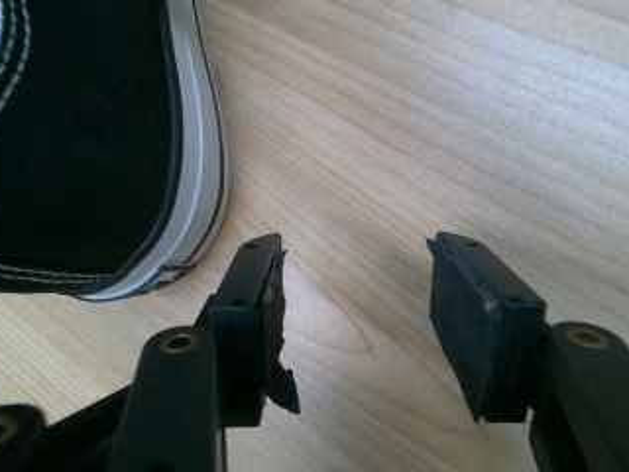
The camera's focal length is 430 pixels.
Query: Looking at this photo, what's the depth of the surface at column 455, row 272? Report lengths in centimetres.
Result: 8.3
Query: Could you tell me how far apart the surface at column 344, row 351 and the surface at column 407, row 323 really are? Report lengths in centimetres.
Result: 2.1
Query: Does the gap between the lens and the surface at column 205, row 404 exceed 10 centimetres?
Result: no
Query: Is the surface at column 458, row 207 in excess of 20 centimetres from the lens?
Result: no
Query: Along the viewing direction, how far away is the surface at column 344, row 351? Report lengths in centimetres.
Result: 12.9
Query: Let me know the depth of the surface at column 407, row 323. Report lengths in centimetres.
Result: 12.4
